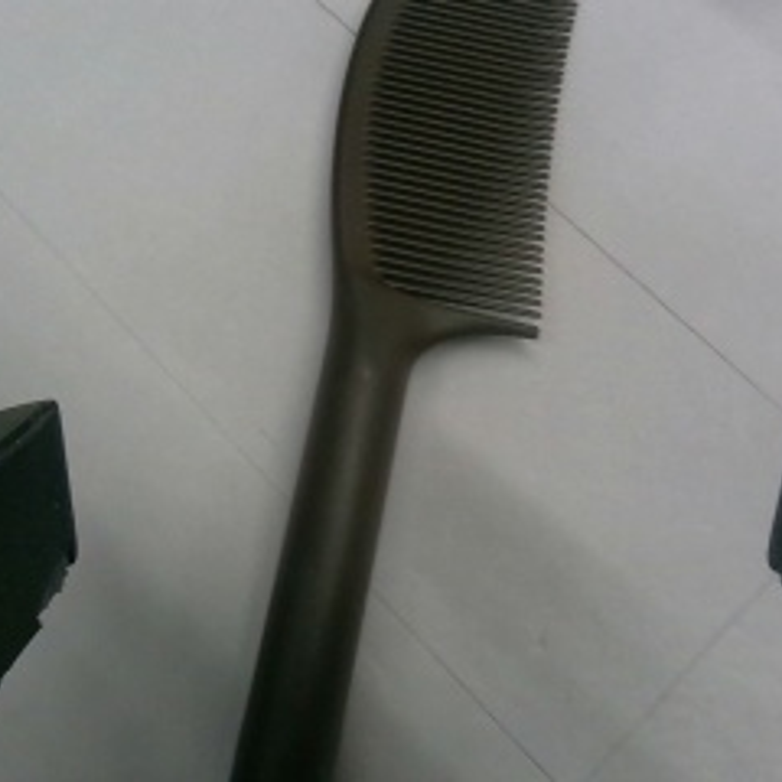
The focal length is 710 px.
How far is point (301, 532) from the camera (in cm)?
14.0
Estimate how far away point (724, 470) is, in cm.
15.2
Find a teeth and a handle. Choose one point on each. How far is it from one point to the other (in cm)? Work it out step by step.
Teeth: at (467, 83), depth ≈ 16.5 cm
Handle: at (291, 734), depth ≈ 13.1 cm
Gap in the image plane ≈ 14.1 cm
Depth gap = 16.5 − 13.1 = 3.4 cm
Straight-line distance = √(gap in the image plane² + depth gap²) = √(14.1² + 3.4²) = 14.5 cm
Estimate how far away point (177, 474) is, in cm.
15.6
